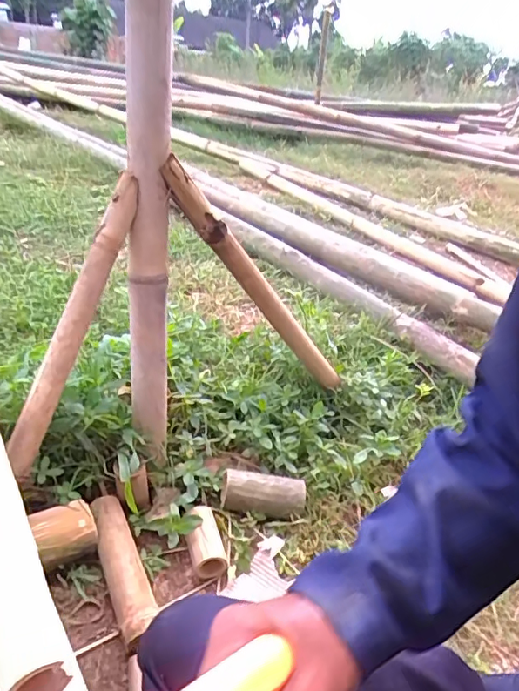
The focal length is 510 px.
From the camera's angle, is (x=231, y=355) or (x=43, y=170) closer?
(x=231, y=355)

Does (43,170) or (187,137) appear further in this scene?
(187,137)

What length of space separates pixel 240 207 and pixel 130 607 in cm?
141.1

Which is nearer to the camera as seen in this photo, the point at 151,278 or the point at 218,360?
the point at 151,278

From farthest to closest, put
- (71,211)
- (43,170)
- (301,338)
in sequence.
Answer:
(43,170) → (71,211) → (301,338)

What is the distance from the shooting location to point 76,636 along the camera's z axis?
65.3 cm

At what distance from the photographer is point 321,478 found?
888 millimetres

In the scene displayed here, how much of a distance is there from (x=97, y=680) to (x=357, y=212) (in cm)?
183.2

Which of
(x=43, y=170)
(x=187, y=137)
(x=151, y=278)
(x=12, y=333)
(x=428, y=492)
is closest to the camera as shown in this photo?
(x=428, y=492)

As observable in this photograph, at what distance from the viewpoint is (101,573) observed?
2.350 feet

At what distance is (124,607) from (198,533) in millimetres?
145

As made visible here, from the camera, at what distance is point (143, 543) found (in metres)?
0.776

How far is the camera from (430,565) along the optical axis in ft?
1.088

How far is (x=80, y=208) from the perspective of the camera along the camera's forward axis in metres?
1.735

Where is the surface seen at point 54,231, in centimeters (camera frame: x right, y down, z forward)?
(-62.0, -34.6, 154.1)

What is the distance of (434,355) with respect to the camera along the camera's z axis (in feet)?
3.995

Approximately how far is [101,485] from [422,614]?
0.612m

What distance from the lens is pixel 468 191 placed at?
8.679 feet

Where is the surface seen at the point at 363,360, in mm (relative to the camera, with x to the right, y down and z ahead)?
(245, 36, 1200)

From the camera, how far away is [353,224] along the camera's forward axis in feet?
6.491

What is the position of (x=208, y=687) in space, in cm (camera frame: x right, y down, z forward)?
(-2.7, 18.2, 27.1)

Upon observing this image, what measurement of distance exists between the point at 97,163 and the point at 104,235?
1.673 m
